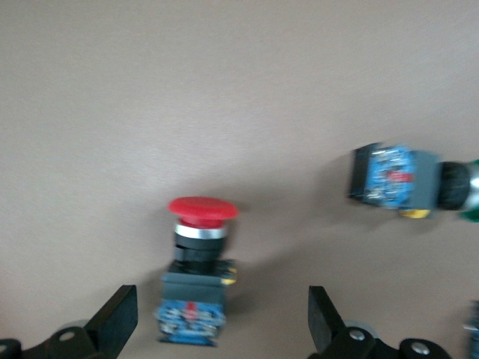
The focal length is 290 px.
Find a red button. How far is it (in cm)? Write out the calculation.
Position in the image: (200, 212)
Endpoints: (173, 212), (237, 212)
Span in the image = 237 - 173 = 64 px
True span ≈ 3.5 cm
Depth = focal length · true span / span in the image = 290 · 3.5 / 64 = 15.9 cm
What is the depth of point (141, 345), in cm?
18.2
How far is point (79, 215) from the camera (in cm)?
17.9
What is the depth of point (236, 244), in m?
0.184
